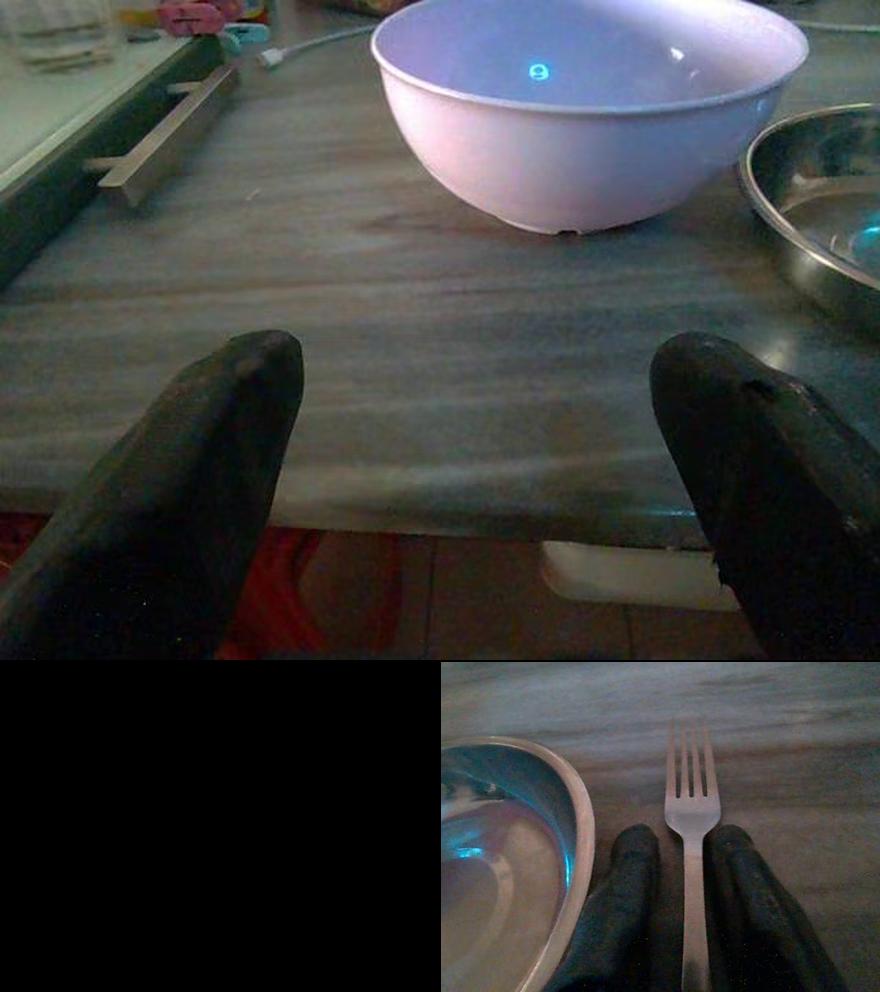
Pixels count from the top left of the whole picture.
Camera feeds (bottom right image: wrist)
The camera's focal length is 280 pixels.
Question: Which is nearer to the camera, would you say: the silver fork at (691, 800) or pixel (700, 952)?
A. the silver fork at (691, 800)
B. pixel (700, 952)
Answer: B. pixel (700, 952)

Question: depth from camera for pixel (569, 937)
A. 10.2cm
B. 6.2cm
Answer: B. 6.2cm

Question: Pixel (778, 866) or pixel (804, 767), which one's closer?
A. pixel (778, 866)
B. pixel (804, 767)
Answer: A. pixel (778, 866)

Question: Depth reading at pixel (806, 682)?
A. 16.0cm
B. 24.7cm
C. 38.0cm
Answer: A. 16.0cm

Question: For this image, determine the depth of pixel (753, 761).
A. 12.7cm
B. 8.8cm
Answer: A. 12.7cm

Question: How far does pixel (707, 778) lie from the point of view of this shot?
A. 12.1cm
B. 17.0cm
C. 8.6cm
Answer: A. 12.1cm

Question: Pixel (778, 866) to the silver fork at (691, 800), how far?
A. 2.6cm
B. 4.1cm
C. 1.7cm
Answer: B. 4.1cm

